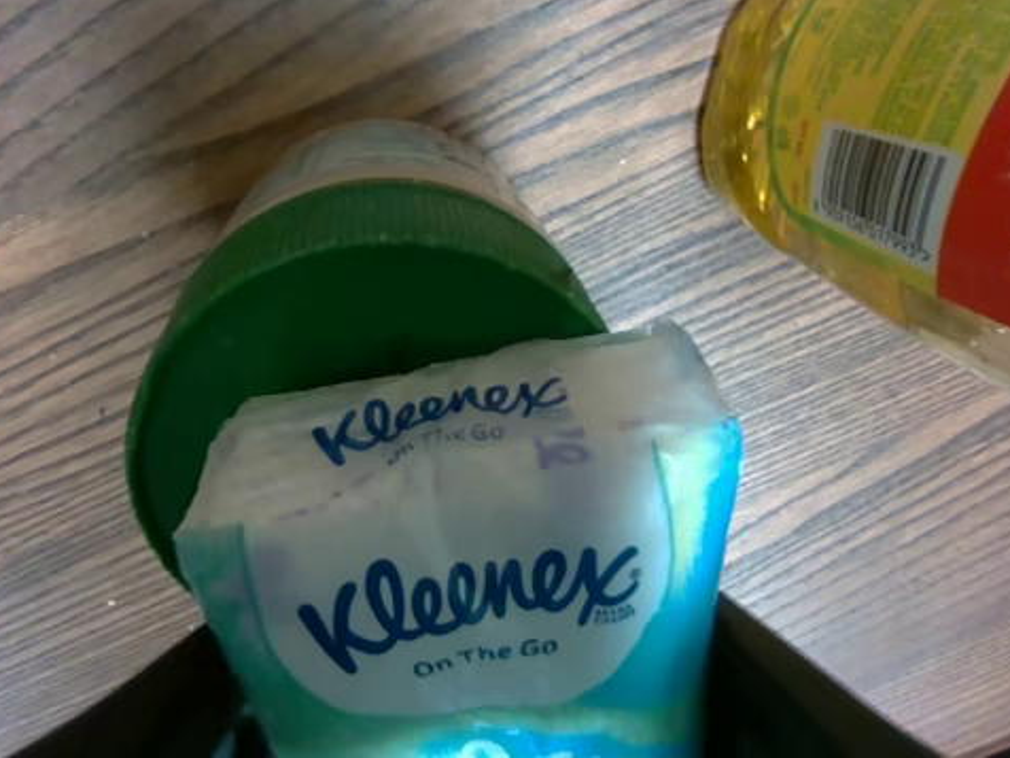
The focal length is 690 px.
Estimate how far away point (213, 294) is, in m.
0.080
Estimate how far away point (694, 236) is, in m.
0.169
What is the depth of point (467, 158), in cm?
13.3
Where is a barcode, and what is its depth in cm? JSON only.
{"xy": [885, 181], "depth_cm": 10.3}
